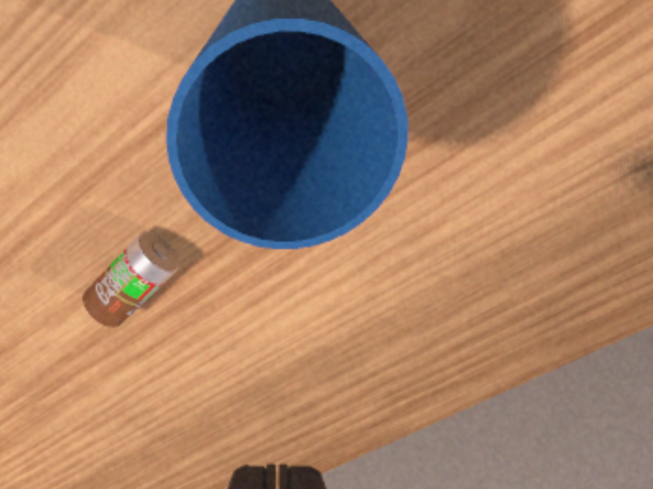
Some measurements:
gripper advance needed to reach the cup (mm): 169
gripper lateral delta to the battery (mm; positive means left): +72
side shift to align with the surface at column 391, row 51 (mm; use signs: + is left): -46
the cup lateral displacement relative to the gripper (mm; count left as positive): -3
the battery depth from viewpoint (mm): 314
lateral gap from the fingertips to the surface at column 164, row 192 (mm; count left as positive): +55
